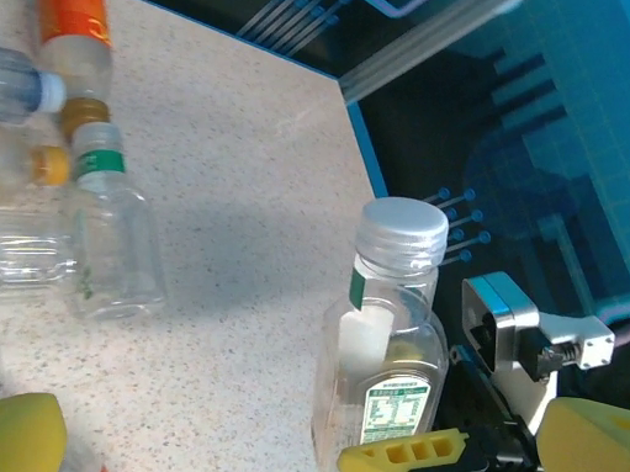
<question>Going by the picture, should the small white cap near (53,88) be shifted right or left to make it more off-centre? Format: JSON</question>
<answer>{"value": "left"}</answer>
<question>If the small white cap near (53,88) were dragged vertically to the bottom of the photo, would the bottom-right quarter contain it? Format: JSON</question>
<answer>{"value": "no"}</answer>
